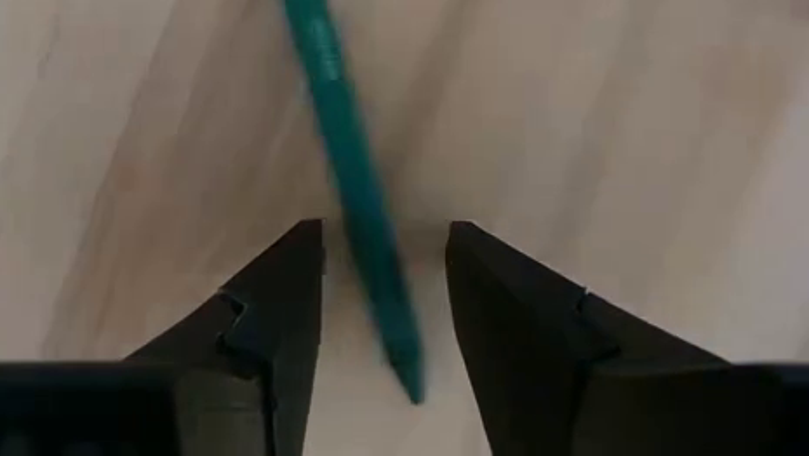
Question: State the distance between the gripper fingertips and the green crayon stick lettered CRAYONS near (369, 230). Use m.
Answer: 0.005 m

